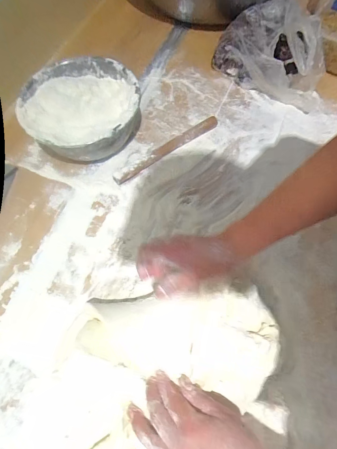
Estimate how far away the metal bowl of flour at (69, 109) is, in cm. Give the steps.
Endpoints: (14, 109), (140, 109)
True size: about 23.9 cm
Apparent size = 140 - 14 = 126 px
Focal length: about 270 px
Depth = focal length * true size / apparent size = 270 * 23.9 / 126 = 51.2 cm
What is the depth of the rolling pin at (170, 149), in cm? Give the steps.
Endpoints: (114, 181), (217, 119)
True size: about 23.6 cm
Apparent size = sqrt((217 - 114)^2 + (181 - 119)^2) = 120 px
Depth = focal length * true size / apparent size = 270 * 23.6 / 120 = 53.1 cm
